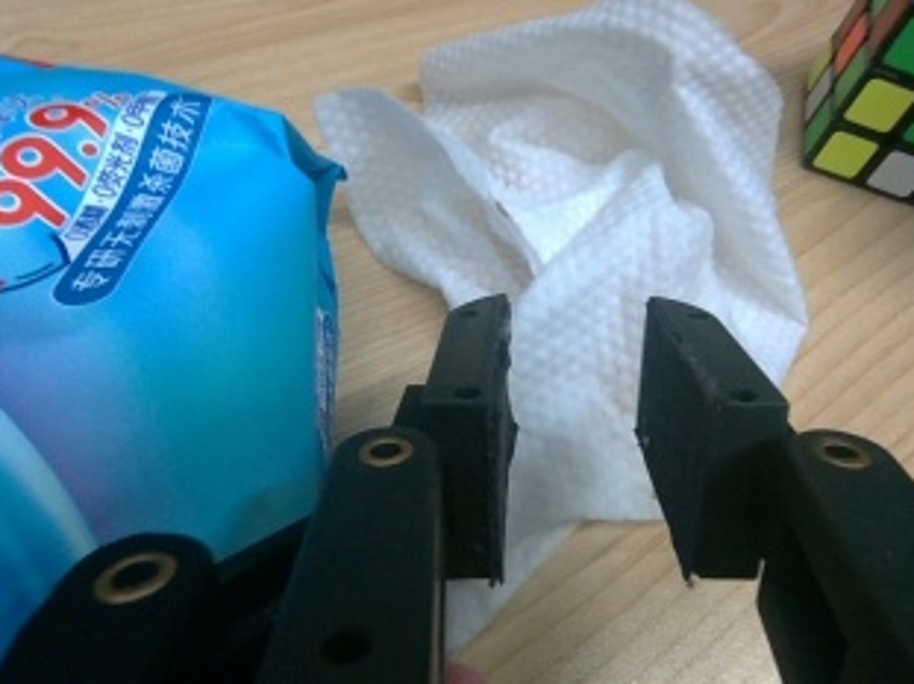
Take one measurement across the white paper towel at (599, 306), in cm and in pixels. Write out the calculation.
Physical size ~ 12.3 cm
Endpoints: (529, 25), (653, 518)
Size in pixels = sqrt((653 - 529)**2 + (518 - 25)**2) = 508 px
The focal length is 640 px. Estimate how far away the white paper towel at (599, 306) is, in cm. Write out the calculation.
Depth = focal length * physical size / size in pixels = 640 * 12.3 / 508 = 15.5 cm
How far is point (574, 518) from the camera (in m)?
0.130
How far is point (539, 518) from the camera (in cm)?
12.8
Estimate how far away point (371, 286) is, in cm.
15.6
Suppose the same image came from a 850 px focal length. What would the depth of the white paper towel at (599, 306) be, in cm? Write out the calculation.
Depth = focal length * physical size / size in pixels = 850 * 12.3 / 508 = 20.6 cm
